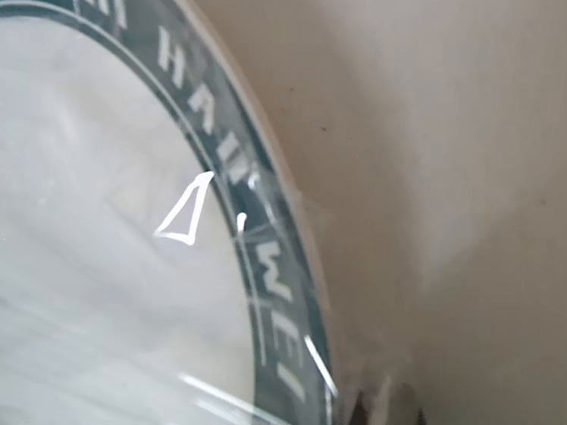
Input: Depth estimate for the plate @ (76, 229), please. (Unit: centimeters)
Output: Roughly 13.0 cm.
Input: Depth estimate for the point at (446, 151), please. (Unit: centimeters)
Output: Roughly 8.3 cm.
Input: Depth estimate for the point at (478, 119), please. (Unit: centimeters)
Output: Roughly 7.8 cm.
